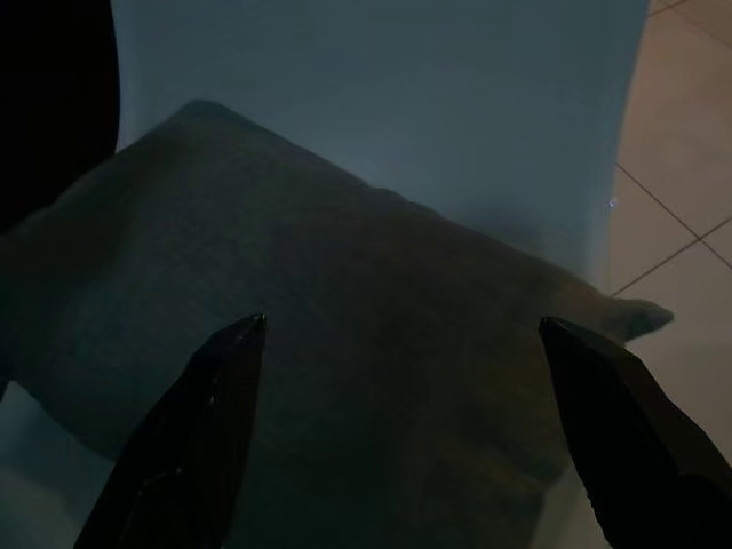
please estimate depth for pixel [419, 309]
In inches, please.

Approximately 10.6in.

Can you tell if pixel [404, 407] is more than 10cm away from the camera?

Yes.

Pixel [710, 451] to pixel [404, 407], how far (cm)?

Approximately 18.6cm.

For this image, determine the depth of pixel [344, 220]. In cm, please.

Approximately 30.1cm.

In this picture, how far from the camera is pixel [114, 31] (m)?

Approximately 0.377m.

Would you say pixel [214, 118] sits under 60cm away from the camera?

Yes.

